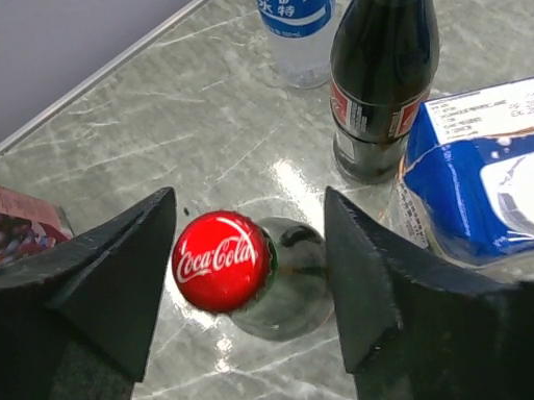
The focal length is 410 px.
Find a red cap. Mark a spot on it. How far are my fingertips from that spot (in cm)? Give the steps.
Where the fingertips would meet: pixel (247, 198), depth ≈ 14.9 cm
Red cap: pixel (220, 261), depth ≈ 10.6 cm
Forward = object depth − fingertip depth = 10.6 − 14.9 = -4.3 cm
Right of the fingertips ≈ -0.5 cm
Down from the fingertips ≈ 1.1 cm
Total distance = √(forward² + right² + down²) = √((-4.3)² + (-0.5)² + 1.1²) = 4.5 cm
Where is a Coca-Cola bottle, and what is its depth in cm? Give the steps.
Pixel: (384, 55)
Edges: (335, 37), (438, 43)
Span in pixels = √((438 − 335)² + (43 − 37)²) = 103 px
Physical span ≈ 5.3 cm
Distance = focal length × physical span ÷ span in pixels = 410 × 5.3 ÷ 103 = 21.1 cm
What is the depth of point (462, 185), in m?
0.158
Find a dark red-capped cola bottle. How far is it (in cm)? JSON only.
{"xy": [257, 272], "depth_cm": 10.5}
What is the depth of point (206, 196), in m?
0.416
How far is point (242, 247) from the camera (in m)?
0.107
